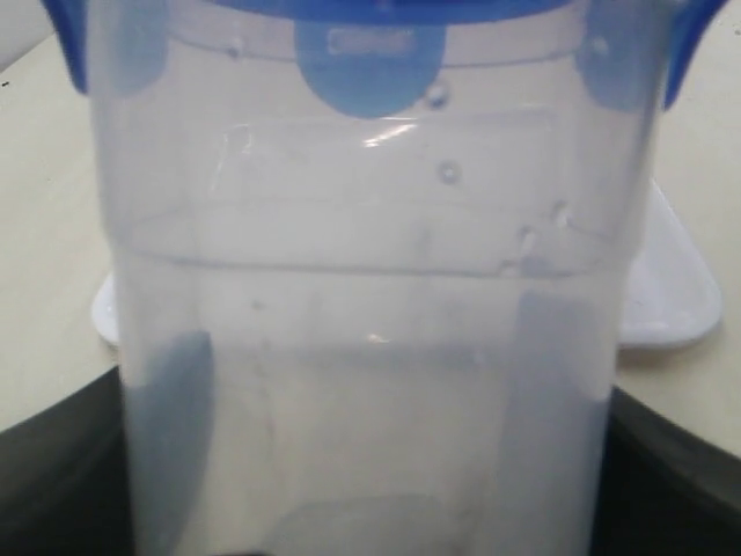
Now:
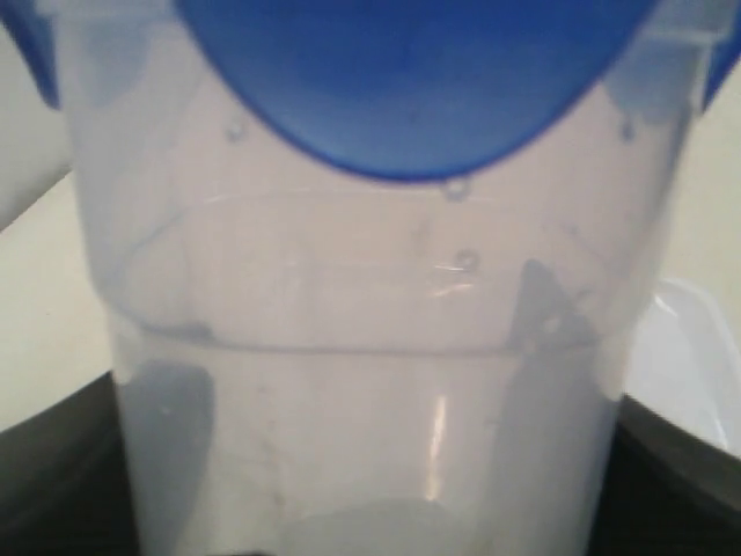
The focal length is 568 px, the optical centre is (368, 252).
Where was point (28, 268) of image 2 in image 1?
out of view
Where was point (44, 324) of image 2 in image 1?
out of view
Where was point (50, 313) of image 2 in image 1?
out of view
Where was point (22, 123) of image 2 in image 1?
out of view
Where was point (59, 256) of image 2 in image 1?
out of view
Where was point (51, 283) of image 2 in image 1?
out of view
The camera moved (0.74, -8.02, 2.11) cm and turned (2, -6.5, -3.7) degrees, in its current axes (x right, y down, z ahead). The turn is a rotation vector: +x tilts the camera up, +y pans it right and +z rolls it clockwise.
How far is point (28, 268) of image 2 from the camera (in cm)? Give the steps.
In image 1: out of view, so can't triangulate
Estimated depth ≈ 40.3 cm
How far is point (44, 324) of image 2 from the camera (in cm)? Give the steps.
In image 1: out of view, so can't triangulate
Estimated depth ≈ 35.3 cm
